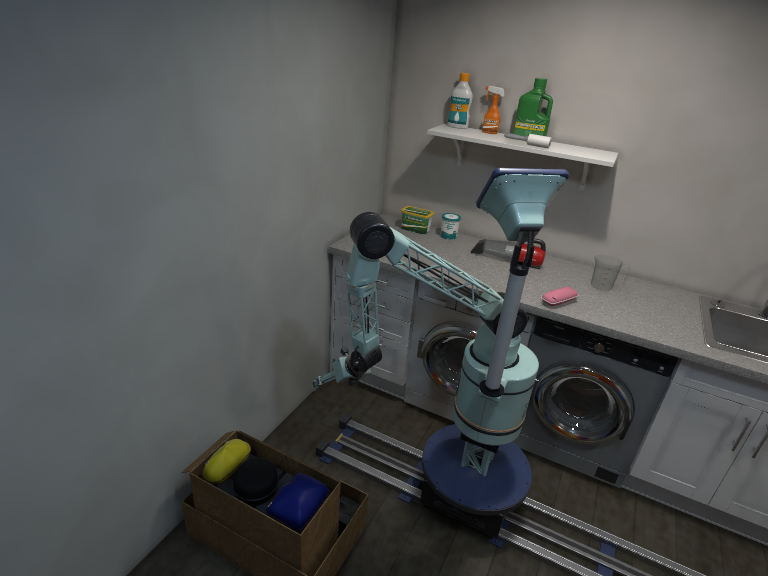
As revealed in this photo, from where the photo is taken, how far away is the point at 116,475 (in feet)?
5.72

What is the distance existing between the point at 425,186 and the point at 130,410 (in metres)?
1.93

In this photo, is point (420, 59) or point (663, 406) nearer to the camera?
point (663, 406)

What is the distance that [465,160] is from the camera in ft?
8.95

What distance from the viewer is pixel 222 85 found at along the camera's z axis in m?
1.68

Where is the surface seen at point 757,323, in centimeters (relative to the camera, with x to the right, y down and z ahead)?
(172.5, 16.4, 227.7)

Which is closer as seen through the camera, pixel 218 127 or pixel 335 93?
pixel 218 127

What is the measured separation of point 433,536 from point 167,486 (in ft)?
3.78

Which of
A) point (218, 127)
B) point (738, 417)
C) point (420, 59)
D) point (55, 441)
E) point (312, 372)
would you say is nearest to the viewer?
point (55, 441)

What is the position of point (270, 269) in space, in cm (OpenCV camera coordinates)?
(-51.2, -8.3, 222.3)

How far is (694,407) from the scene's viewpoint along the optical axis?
211.1 cm

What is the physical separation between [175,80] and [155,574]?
6.038 feet

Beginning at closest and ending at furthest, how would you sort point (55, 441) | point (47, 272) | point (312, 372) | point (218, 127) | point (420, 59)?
point (47, 272) → point (55, 441) → point (218, 127) → point (420, 59) → point (312, 372)

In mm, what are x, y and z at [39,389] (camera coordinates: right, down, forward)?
(-974, 287, 1394)

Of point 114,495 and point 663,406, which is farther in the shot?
point 663,406

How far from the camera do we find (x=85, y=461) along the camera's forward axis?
160.6 centimetres

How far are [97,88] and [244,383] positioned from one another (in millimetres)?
1391

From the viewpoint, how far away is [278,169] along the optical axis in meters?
2.07

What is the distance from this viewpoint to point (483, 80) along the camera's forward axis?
2.52 m

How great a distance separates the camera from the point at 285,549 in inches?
70.29

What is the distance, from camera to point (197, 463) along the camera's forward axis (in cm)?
193.5

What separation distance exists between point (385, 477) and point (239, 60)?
191.1cm

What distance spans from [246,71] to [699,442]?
240.4 cm
